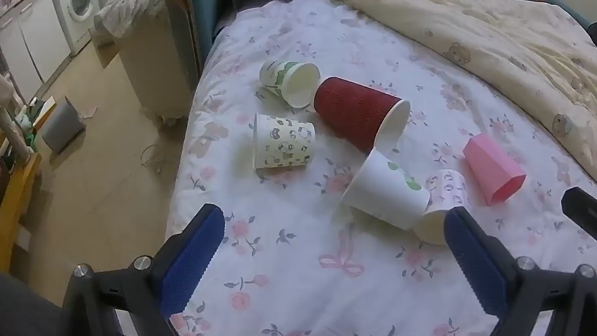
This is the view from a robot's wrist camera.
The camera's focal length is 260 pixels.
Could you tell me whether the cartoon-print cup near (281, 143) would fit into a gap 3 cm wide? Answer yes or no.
no
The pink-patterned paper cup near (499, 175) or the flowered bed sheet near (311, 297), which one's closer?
The flowered bed sheet, by the look of it.
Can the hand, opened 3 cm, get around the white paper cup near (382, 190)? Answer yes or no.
no
